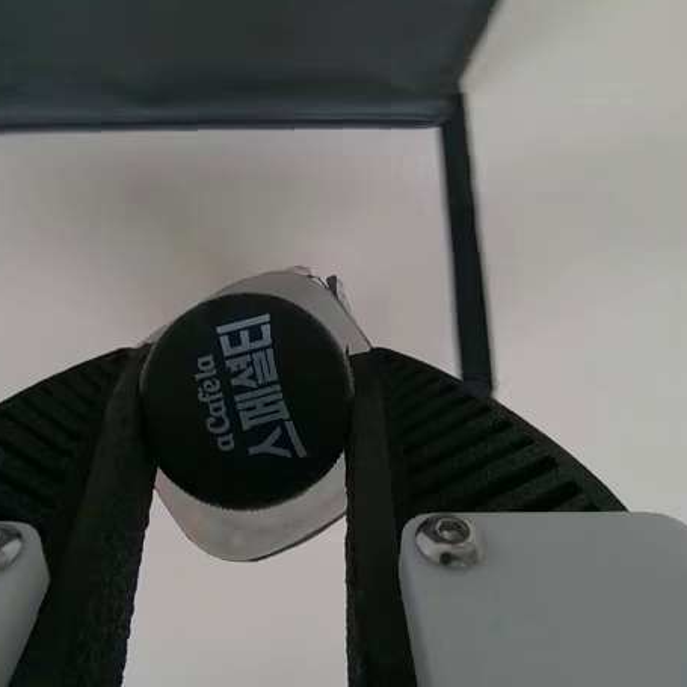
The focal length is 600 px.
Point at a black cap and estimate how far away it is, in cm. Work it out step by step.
Pixel: (245, 384)
Edges: (237, 295), (258, 507)
Size in pixels = √((258 − 237)² + (507 − 295)²) = 213 px
Actual size ≈ 3.6 cm
Depth = focal length × actual size ÷ size in pixels = 600 × 3.6 ÷ 213 = 10.1 cm
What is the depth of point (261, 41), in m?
0.285
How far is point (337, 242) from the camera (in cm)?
33.4
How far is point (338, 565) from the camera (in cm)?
29.7
